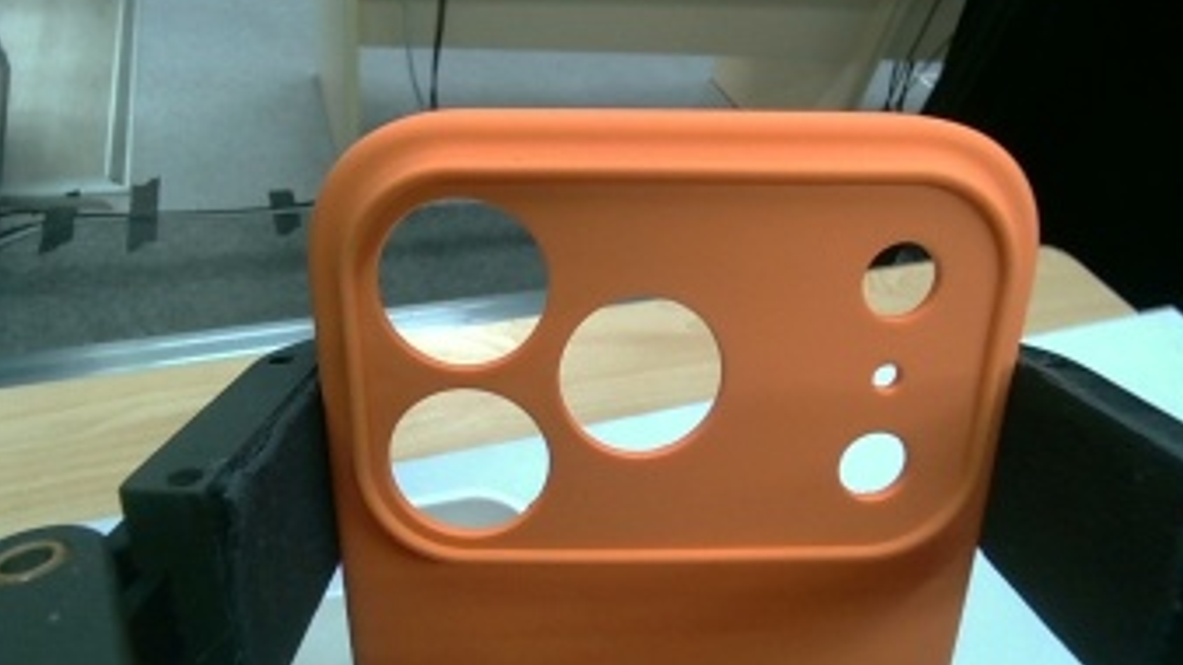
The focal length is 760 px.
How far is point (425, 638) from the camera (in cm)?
8.2
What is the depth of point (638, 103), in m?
2.136
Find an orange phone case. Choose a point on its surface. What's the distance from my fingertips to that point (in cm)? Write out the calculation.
Where the fingertips would meet: at (641, 381), depth: about 11.2 cm
Orange phone case: at (684, 635), depth: about 8.2 cm
Forward = object depth - fingertip depth = 8.2 - 11.2 = -3.0 cm
Right of the fingertips: about 0.2 cm
Down from the fingertips: about 2.7 cm
Distance = sqrt(forward^2 + right^2 + down^2) = sqrt((-3.0)^2 + 0.2^2 + 2.7^2) = 4.0 cm
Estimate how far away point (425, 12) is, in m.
1.359
